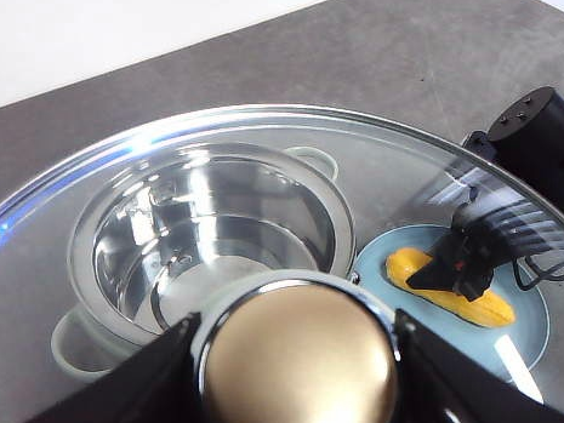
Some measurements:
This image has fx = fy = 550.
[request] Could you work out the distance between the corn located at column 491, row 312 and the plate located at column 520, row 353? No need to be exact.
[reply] 5 cm
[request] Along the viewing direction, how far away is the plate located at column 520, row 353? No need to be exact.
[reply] Maybe 54 cm.
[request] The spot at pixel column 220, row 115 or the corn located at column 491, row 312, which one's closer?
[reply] The closer one is the spot at pixel column 220, row 115.
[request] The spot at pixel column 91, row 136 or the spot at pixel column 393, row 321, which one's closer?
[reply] The spot at pixel column 393, row 321 is closer.
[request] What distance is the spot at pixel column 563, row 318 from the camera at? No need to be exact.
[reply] Maybe 56 cm.
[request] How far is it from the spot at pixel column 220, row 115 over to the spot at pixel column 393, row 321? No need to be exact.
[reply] Straight line: 13 cm.
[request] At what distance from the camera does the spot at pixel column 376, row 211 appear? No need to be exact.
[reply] It's roughly 59 cm from the lens.
